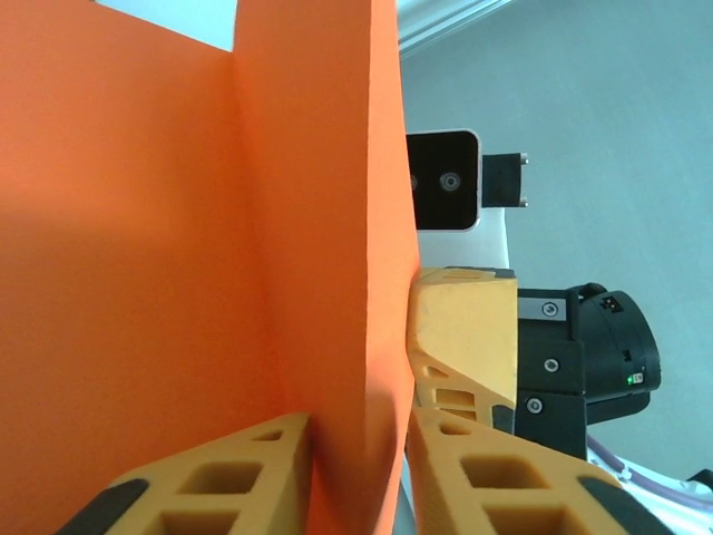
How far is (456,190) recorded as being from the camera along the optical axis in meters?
0.184

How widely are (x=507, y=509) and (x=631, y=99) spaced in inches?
31.94

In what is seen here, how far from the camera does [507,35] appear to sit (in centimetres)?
75.1

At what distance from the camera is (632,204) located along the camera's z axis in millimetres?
677

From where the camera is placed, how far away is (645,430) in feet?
2.119

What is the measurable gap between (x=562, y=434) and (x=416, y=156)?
11.9 cm

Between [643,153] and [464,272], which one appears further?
[643,153]

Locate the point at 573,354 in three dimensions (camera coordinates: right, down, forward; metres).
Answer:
(0.082, 0.032, 0.162)

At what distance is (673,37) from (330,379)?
0.854 meters

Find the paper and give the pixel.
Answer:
(167, 223)

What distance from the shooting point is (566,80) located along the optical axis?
2.360ft

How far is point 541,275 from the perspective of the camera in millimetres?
721

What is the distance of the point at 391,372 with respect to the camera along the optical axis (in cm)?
9.2

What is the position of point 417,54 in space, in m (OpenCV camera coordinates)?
(0.120, -0.392, 0.801)

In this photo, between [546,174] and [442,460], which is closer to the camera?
[442,460]

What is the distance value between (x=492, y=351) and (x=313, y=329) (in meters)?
0.048

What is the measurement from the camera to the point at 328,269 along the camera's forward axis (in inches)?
3.48
